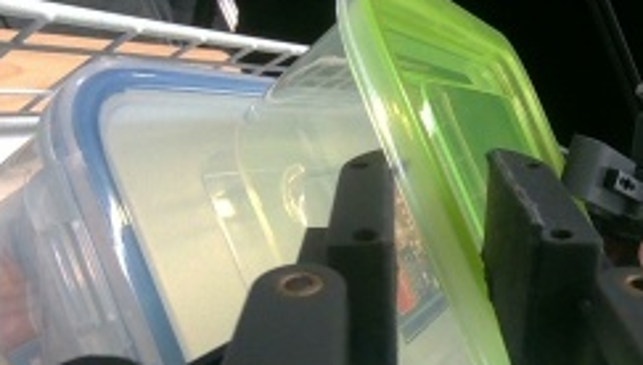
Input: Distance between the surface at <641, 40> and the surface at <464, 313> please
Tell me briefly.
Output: The 3D distance between the surface at <641, 40> and the surface at <464, 313> comes to 1200 mm.
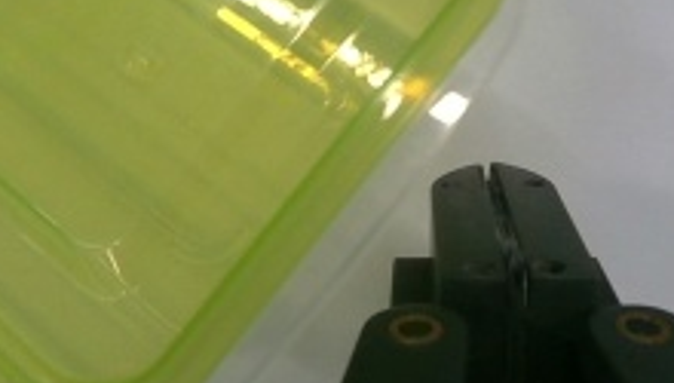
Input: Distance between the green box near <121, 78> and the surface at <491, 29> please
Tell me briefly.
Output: The 3D distance between the green box near <121, 78> and the surface at <491, 29> comes to 92 mm.
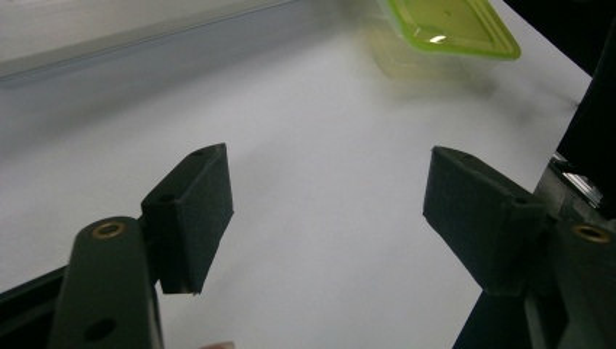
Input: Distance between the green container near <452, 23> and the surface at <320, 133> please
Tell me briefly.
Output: The 3D distance between the green container near <452, 23> and the surface at <320, 133> comes to 171 mm.
